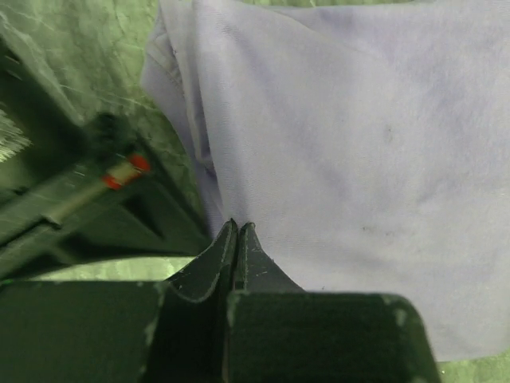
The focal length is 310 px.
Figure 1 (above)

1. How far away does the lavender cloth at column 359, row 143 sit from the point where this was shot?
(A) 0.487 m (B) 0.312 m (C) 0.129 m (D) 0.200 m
(D) 0.200 m
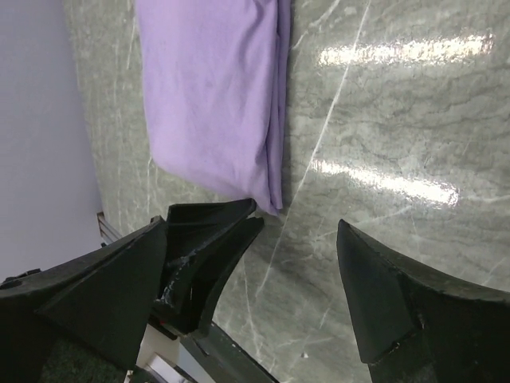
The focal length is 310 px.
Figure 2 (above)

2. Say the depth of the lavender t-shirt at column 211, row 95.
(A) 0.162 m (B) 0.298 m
(B) 0.298 m
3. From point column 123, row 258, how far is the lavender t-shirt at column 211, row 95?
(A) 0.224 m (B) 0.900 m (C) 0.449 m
(A) 0.224 m
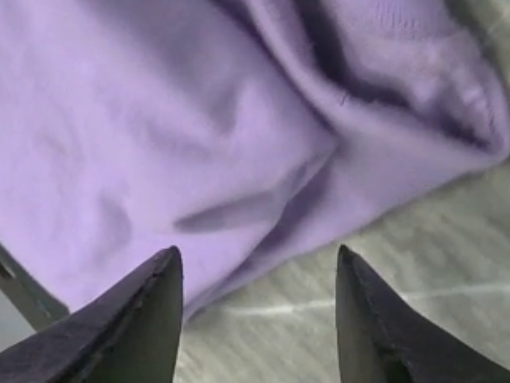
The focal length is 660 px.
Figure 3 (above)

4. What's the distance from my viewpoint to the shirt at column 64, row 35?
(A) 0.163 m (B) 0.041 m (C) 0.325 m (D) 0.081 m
(A) 0.163 m
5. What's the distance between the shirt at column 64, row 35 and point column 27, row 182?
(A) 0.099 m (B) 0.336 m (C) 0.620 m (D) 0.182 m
(A) 0.099 m
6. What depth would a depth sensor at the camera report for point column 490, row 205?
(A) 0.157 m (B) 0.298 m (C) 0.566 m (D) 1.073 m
(A) 0.157 m
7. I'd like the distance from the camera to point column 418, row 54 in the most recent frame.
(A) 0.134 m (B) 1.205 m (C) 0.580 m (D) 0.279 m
(A) 0.134 m
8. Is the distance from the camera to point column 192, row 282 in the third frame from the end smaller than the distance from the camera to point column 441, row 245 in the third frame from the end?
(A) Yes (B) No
(A) Yes
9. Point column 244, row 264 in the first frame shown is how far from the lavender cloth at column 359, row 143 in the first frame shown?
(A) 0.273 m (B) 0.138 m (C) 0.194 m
(B) 0.138 m
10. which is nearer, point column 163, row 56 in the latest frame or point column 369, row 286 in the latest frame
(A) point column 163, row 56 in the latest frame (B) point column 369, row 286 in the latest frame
(B) point column 369, row 286 in the latest frame
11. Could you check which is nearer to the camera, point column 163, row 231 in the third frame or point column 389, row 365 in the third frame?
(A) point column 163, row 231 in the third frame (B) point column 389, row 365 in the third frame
(B) point column 389, row 365 in the third frame
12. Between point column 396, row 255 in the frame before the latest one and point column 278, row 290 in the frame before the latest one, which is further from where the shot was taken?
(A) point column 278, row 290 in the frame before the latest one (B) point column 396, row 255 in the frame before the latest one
(A) point column 278, row 290 in the frame before the latest one
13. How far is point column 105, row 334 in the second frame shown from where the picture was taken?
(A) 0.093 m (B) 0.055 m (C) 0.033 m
(A) 0.093 m
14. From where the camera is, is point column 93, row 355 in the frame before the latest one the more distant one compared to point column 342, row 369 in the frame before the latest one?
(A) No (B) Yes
(A) No
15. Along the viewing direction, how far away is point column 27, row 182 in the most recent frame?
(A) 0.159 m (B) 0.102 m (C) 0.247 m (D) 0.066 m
(C) 0.247 m
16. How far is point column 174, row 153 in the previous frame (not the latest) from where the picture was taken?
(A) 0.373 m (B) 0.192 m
(A) 0.373 m
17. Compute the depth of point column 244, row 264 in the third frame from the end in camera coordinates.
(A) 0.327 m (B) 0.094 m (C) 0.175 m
(B) 0.094 m
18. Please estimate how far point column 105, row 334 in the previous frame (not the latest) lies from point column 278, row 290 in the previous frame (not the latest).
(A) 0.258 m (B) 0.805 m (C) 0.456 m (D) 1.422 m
(A) 0.258 m
